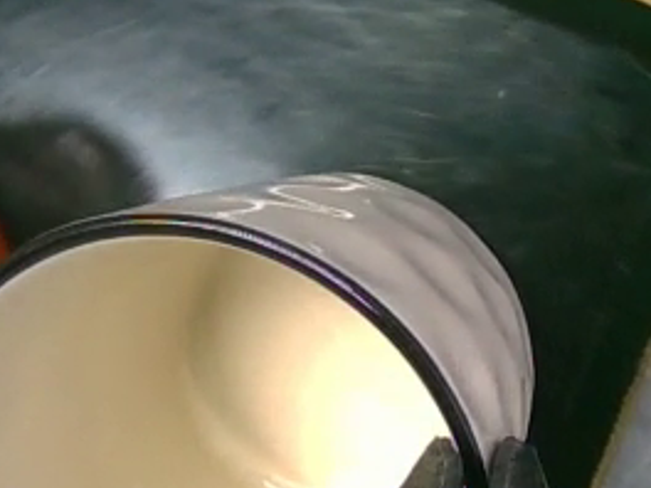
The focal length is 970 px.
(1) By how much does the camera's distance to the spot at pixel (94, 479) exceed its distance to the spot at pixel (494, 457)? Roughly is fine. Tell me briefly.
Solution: The spot at pixel (94, 479) is farther by 0.05 m.
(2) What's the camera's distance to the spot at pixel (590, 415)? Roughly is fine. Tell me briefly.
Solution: Looks like 0.22 m.
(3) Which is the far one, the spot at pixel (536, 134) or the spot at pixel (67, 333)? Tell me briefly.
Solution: It would be the spot at pixel (536, 134).
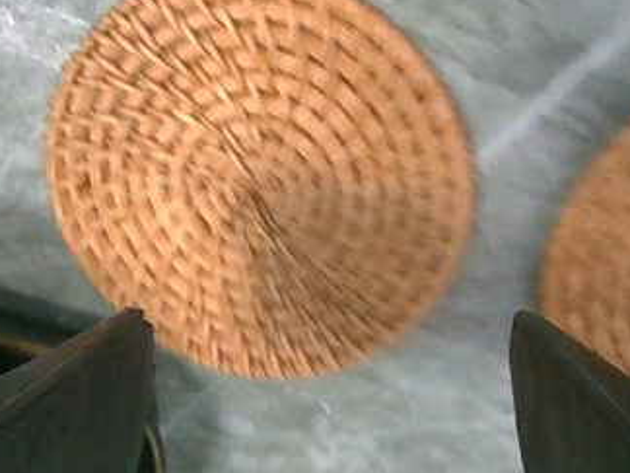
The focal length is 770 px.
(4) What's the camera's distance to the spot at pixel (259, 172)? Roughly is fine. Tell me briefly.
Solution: Looks like 0.17 m.
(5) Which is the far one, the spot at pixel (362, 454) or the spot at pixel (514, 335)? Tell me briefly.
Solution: It would be the spot at pixel (362, 454).
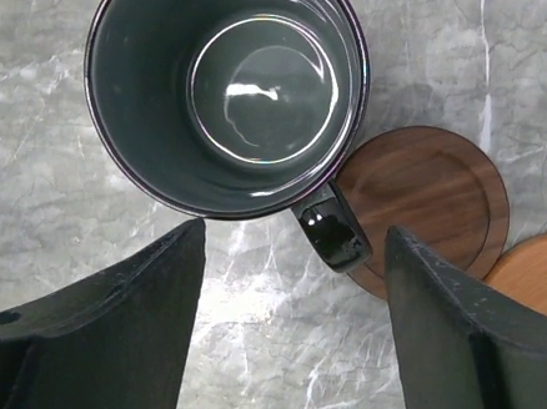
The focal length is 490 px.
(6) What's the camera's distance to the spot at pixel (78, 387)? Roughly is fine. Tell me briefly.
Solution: Looks like 0.07 m.
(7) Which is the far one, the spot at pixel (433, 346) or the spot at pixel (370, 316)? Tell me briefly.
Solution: It would be the spot at pixel (370, 316).
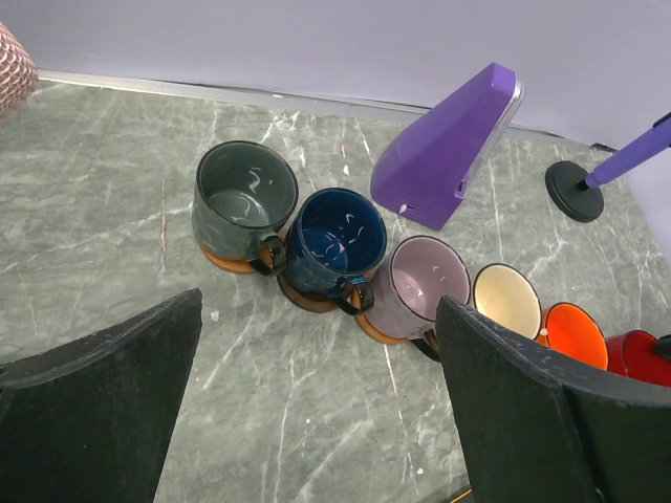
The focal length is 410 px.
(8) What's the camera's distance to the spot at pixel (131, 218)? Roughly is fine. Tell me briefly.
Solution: Looks like 0.41 m.
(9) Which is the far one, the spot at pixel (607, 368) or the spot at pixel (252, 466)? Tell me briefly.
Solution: It would be the spot at pixel (607, 368).
